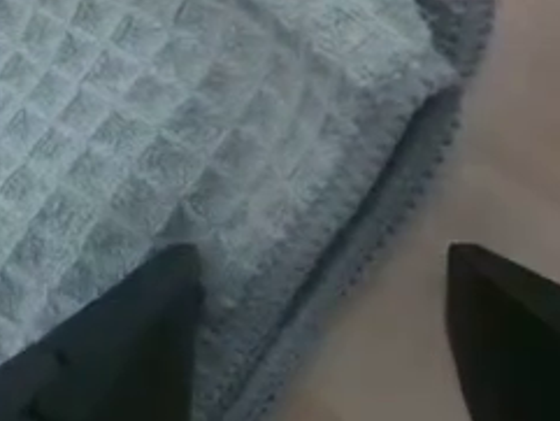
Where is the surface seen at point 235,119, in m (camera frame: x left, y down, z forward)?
(0.006, -0.013, 0.108)

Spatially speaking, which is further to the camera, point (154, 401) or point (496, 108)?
point (496, 108)

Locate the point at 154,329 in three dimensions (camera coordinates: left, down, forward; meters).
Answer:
(0.013, 0.012, 0.078)

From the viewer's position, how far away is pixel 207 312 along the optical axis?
10.9 cm

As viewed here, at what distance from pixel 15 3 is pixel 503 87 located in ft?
0.246

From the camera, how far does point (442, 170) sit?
10.7 centimetres

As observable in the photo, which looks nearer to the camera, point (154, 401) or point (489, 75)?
point (154, 401)

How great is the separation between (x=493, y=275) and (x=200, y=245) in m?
0.040

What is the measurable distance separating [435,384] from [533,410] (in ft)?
0.084

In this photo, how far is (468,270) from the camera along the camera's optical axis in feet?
0.326

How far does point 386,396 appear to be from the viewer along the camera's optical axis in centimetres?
10.9

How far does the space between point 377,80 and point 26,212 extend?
5.6 cm

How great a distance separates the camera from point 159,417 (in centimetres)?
8.1

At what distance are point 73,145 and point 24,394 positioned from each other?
0.056 metres

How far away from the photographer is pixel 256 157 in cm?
10.8

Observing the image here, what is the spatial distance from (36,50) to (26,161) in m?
0.017

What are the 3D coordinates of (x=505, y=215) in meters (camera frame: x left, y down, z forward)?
(-0.031, 0.000, 0.106)

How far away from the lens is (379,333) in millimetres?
109

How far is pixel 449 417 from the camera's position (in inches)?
4.24

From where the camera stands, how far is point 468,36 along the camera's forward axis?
0.107 metres

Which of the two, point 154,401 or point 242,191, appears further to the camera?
point 242,191
